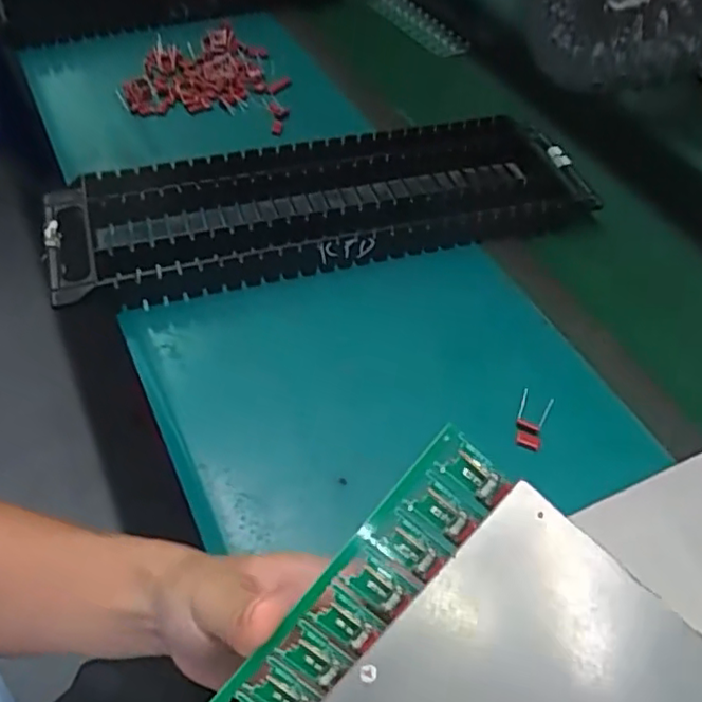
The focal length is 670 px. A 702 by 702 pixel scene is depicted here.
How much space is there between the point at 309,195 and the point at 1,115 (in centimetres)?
122.6

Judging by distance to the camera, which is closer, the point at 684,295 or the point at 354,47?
the point at 684,295

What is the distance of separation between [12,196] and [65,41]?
0.923 metres

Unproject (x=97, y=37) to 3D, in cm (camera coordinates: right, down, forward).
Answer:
(-29.0, -35.9, 76.8)

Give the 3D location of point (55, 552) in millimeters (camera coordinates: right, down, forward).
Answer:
(-161, 110, 366)

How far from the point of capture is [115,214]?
560mm

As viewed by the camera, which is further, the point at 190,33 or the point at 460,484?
the point at 190,33

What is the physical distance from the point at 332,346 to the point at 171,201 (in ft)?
0.625

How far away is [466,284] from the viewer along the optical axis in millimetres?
556

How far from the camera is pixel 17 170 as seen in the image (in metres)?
1.533

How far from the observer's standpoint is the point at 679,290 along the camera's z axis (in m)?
0.554

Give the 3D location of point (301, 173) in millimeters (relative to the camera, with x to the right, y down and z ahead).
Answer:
(-44, -157, 595)

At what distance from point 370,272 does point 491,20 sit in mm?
401

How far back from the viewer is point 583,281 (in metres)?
0.564

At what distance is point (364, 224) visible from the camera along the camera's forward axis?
1.802 feet

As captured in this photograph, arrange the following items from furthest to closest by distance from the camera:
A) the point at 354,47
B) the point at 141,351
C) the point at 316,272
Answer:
the point at 354,47 > the point at 316,272 > the point at 141,351

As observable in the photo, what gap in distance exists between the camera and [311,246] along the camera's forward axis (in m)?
0.524

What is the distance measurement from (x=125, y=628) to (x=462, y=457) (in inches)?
8.29

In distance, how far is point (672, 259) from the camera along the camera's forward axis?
56.6cm

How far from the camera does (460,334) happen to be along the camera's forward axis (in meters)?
0.533

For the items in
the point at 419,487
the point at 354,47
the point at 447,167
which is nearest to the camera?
the point at 419,487

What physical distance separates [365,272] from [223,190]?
140 millimetres

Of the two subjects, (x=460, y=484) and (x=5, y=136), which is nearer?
(x=460, y=484)
